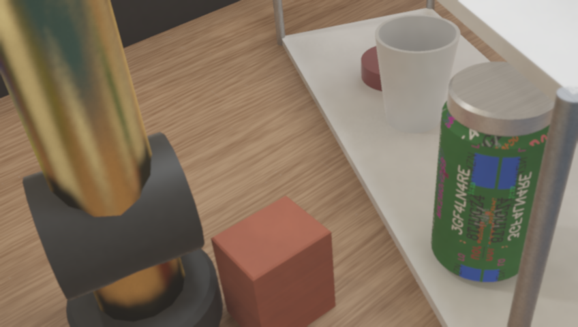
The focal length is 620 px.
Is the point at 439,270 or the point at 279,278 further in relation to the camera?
the point at 439,270

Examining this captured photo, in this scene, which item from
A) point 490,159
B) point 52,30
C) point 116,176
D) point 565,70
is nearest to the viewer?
point 565,70

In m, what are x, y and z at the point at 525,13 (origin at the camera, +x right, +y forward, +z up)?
(0.103, 0.272, 0.065)

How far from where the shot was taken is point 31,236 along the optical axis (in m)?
0.511

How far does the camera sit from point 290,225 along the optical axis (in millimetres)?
390

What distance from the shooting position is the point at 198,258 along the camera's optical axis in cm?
42.8

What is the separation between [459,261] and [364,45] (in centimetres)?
35.0

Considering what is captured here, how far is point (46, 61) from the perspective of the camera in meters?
0.275

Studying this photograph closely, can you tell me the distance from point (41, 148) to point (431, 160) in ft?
1.083

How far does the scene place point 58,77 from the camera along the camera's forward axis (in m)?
0.281

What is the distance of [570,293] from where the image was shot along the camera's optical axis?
411 mm

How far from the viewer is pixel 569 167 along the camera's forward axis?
0.236 meters

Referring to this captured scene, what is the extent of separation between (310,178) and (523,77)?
0.719 feet

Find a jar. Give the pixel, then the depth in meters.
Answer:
(487,170), 0.360 meters

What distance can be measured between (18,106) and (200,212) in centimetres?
23.6

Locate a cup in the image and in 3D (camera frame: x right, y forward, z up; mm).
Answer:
(416, 71), at (105, 515, 76)

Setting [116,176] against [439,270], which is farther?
[439,270]

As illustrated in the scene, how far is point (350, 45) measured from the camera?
0.705 metres

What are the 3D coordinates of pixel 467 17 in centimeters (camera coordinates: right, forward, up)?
(8.1, 28.3, 6.6)

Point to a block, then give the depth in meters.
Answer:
(276, 267), 0.366 meters
